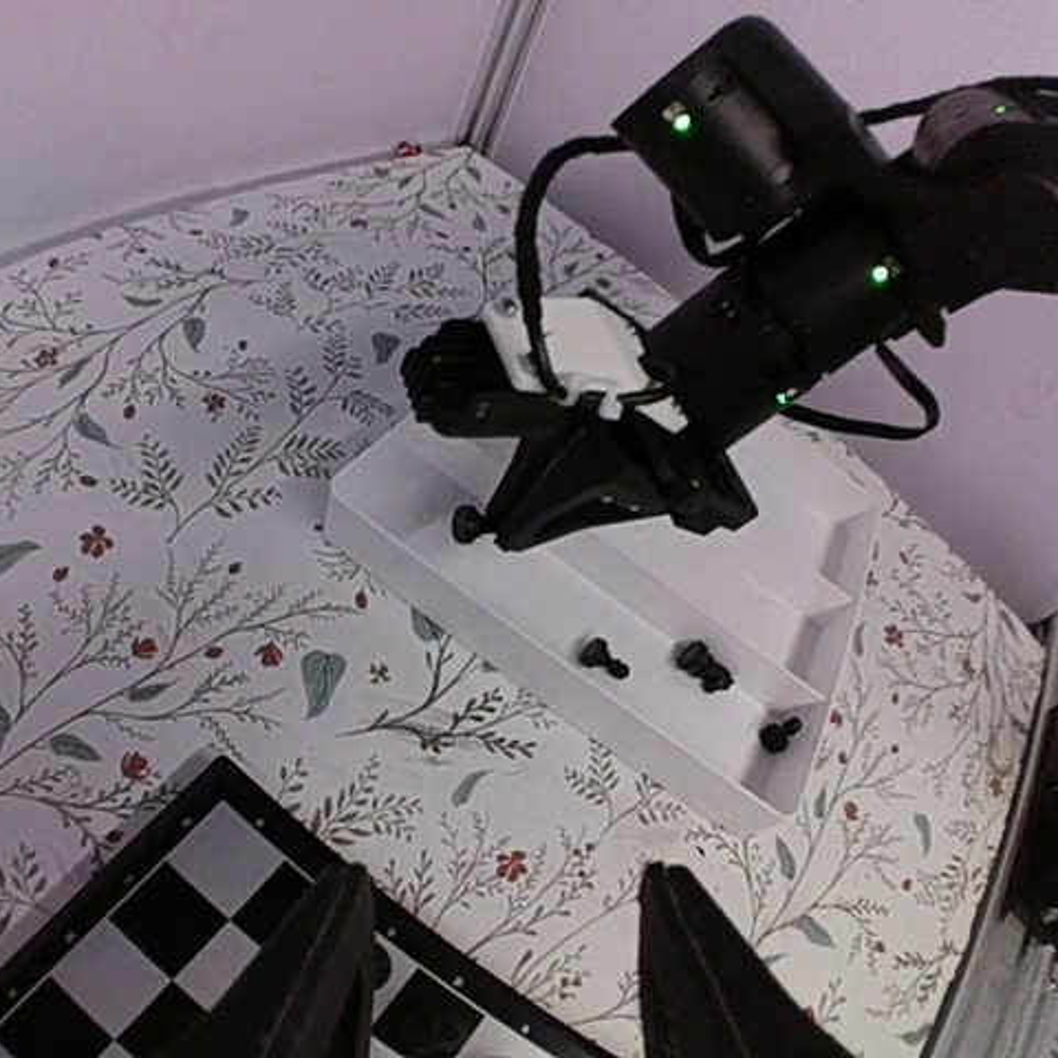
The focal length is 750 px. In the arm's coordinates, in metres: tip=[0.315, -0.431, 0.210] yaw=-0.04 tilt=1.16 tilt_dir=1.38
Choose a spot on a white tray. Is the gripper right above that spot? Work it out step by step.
White tray: at (768, 589)
Going straight down, the gripper lands at: (328, 980)
Offset right in the image ≈ 0.227 m
Offset up in the image ≈ 0.219 m
Image right, in the arm's axes = (cos(yaw), sin(yaw)) = (cos(-0.04), sin(-0.04)) = (0.999, -0.040)
Image up, in the arm's axes = (-sin(yaw), cos(yaw)) = (0.040, 0.999)
Move = offset right · image right + offset up · image up = 0.227 · (0.999, -0.040) + 0.219 · (0.040, 0.999) = (0.236, 0.210) m
Goal = tip + move = (0.315, -0.431) + (0.236, 0.210) = (0.551, -0.221) m
Distance to move = √(0.236² + 0.210²) = 0.316 m
Lined up (within 0.02 m)? 0.316 ≥ 0.02, so no
